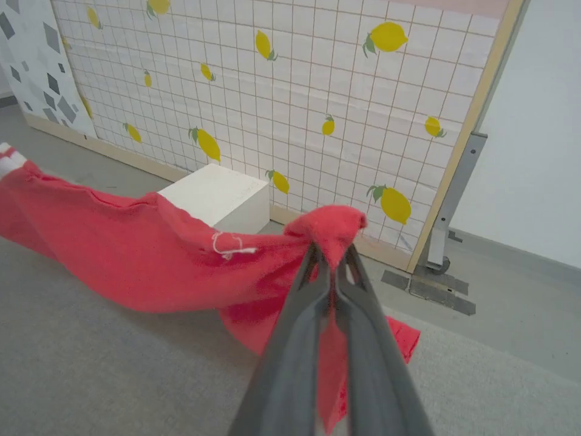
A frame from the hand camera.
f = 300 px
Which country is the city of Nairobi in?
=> Kenya
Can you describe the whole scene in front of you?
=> My gripper is holding a piece of red fabric that stretches off to the left over a grey surface. Behind it are a white box and a white panel with a grid and yellow lemons on it. A plain pale area lies beyond the panel on the right.
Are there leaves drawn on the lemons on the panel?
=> Yes, the lemons have green leaves.
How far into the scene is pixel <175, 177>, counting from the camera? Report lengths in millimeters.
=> around 1113 mm
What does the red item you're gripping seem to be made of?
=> It seems to be made of soft cloth.
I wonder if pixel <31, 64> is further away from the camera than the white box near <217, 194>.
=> yes
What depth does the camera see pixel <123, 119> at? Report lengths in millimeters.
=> around 1088 mm
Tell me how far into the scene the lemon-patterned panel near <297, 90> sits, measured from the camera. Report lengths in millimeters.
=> around 701 mm
